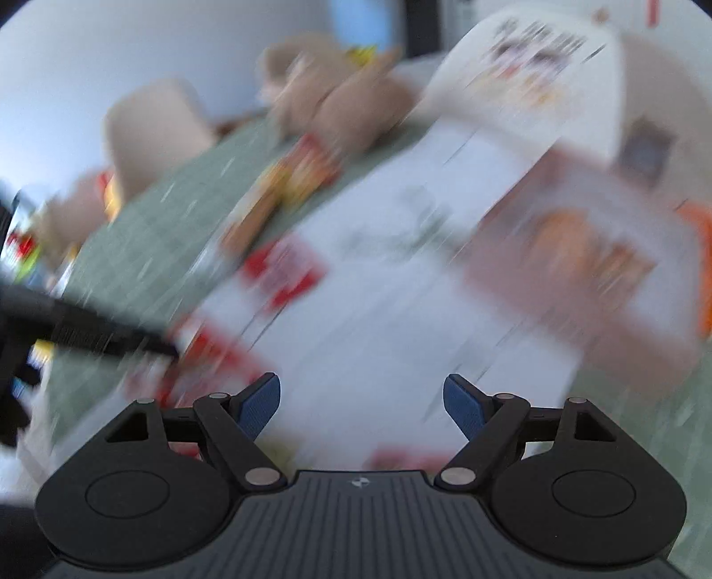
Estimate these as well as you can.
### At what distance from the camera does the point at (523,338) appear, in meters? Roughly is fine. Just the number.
0.24

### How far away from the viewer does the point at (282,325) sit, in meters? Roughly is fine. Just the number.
0.27

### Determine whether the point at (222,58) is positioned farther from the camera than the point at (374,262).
Yes

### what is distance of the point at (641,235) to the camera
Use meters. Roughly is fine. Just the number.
0.26

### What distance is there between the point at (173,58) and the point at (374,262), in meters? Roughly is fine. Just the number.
1.94

